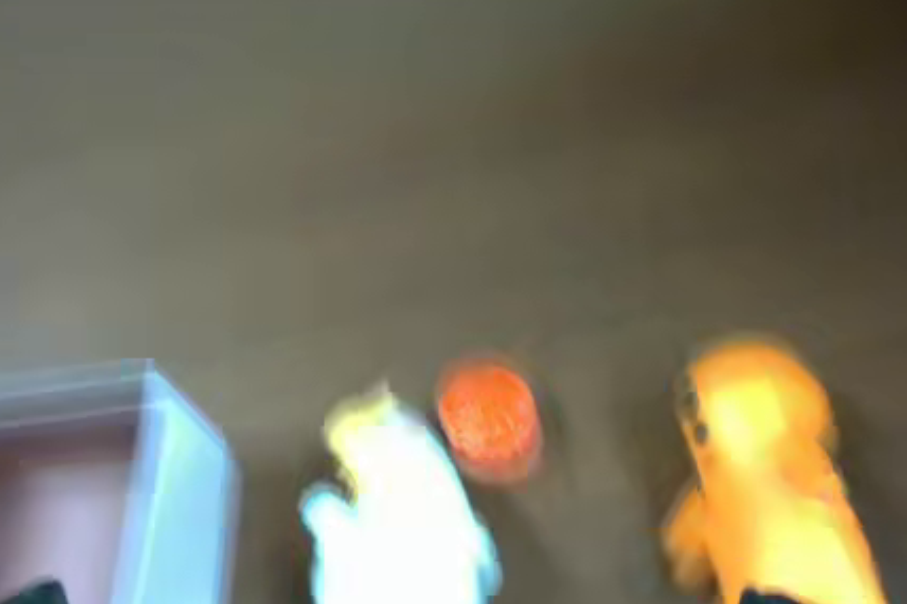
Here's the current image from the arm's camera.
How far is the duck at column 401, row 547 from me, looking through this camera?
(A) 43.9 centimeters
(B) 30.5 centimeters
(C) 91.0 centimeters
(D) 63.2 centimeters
B

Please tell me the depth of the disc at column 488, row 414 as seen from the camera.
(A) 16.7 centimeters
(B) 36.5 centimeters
B

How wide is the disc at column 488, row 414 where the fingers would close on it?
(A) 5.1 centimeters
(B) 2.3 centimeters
A

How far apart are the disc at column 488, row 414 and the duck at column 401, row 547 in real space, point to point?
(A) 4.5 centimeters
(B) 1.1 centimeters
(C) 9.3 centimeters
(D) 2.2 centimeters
C

